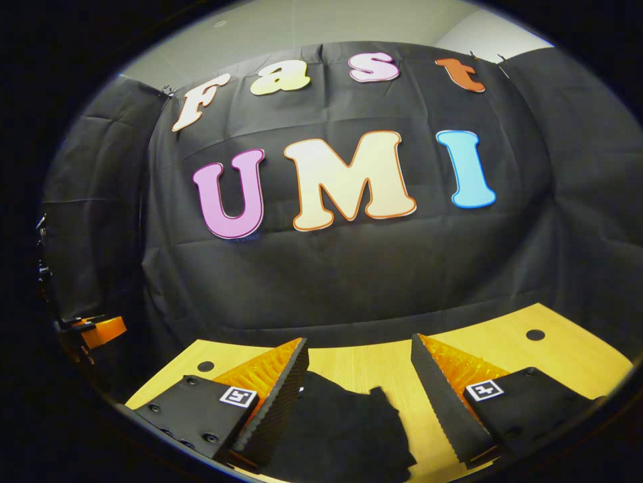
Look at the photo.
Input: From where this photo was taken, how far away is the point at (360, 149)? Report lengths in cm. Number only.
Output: 58.7
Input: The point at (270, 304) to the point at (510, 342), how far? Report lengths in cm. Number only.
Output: 69.0
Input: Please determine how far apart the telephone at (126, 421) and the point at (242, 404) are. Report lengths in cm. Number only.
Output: Telephone not found.
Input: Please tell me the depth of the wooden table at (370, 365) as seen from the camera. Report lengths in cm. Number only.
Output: 39.0
